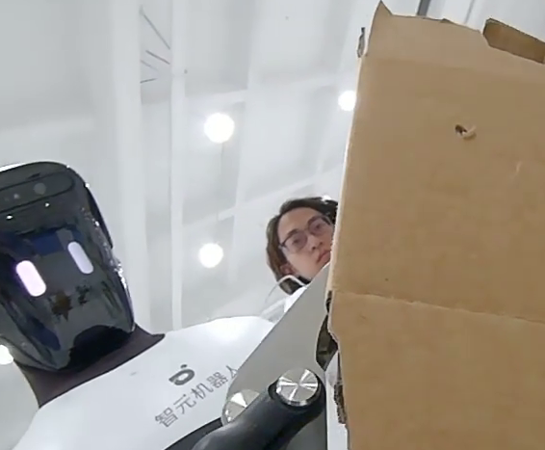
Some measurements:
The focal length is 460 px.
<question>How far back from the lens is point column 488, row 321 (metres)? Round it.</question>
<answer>Close to 0.07 metres.</answer>
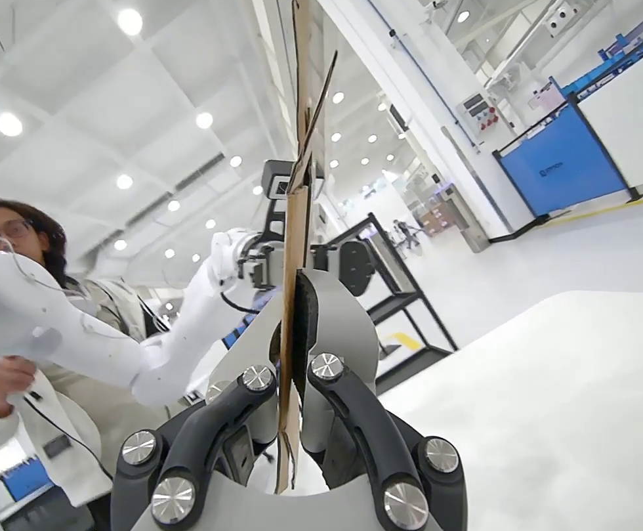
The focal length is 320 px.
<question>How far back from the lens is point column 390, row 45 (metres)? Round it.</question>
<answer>Close to 3.27 metres.</answer>
